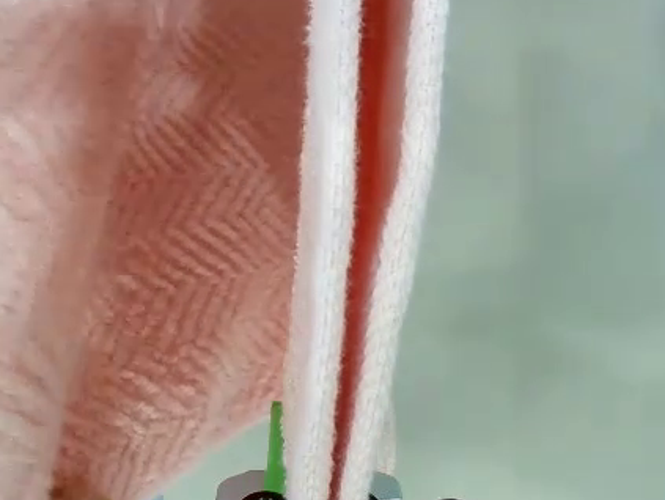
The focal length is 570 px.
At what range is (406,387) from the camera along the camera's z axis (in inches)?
21.72

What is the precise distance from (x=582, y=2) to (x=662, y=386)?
0.376 meters

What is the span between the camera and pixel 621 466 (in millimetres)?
522

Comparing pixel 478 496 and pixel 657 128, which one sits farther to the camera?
pixel 478 496

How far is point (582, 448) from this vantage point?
0.528 meters

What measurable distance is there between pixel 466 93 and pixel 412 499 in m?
0.419

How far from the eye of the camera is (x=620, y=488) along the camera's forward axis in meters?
0.527

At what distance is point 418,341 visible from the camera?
540 millimetres

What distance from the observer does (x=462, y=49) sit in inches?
18.89

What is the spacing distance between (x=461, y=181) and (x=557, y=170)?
89mm

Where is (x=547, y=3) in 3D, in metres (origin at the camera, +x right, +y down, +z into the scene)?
(0.193, -0.222, 0.456)

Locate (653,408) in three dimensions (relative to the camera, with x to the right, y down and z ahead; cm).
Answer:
(32.9, 15.6, 50.5)

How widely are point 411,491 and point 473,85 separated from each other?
0.416 m

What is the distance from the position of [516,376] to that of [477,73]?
0.943ft

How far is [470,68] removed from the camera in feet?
1.583

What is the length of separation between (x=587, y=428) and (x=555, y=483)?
72 millimetres

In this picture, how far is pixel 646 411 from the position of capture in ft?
1.662

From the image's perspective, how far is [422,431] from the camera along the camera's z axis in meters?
0.558

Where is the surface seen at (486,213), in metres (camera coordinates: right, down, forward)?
(0.139, -0.034, 0.505)

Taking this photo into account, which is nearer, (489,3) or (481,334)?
(489,3)
